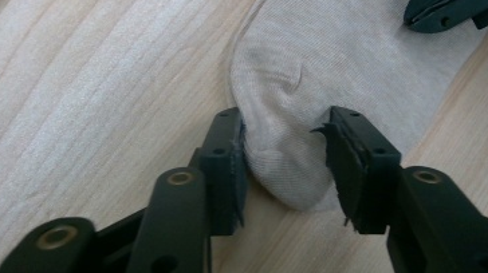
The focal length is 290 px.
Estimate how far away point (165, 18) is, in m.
0.108
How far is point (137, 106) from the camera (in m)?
0.105
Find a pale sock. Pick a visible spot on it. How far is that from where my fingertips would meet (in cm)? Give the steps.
Where the fingertips would meet: pixel (279, 124), depth ≈ 10.8 cm
Pale sock: pixel (331, 50), depth ≈ 10.0 cm
Forward = object depth - fingertip depth = 10.0 - 10.8 = -0.8 cm
Right of the fingertips ≈ 1.8 cm
Down from the fingertips ≈ -2.5 cm
Total distance = sqrt(forward^2 + right^2 + down^2) = sqrt((-0.8)^2 + 1.8^2 + (-2.5)^2) = 3.2 cm
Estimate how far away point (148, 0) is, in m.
0.107
